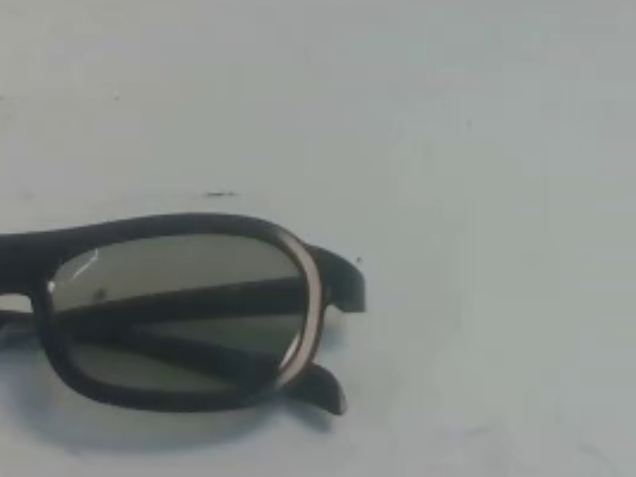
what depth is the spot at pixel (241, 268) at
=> 33 centimetres
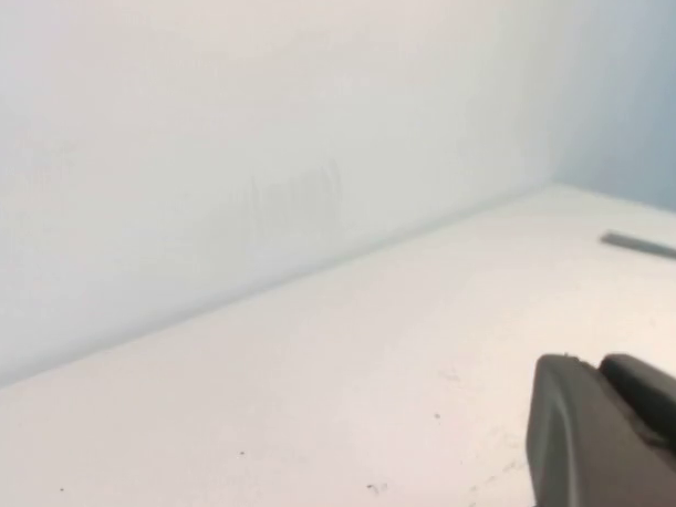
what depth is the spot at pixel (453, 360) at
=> 62 centimetres
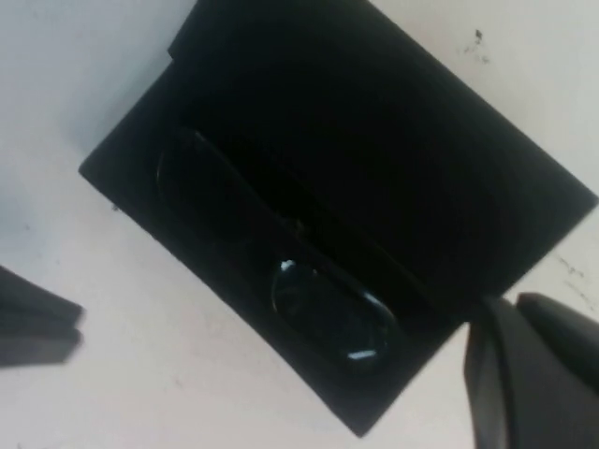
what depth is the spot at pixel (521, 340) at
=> 9 centimetres
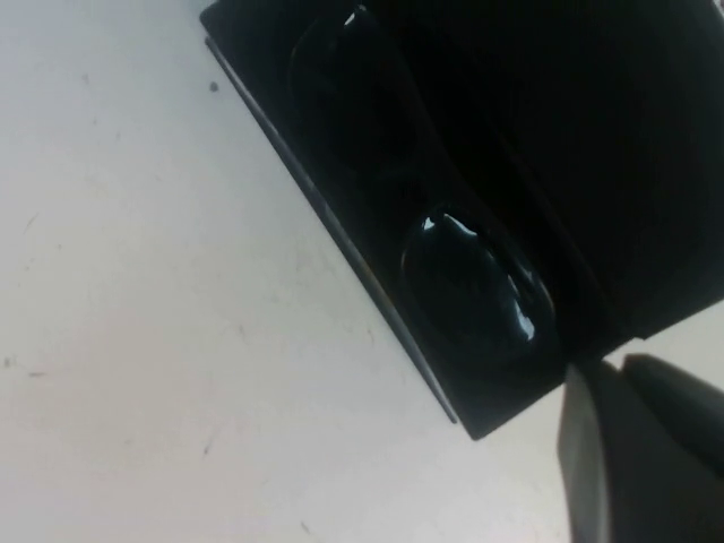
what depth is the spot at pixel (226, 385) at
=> 25 centimetres
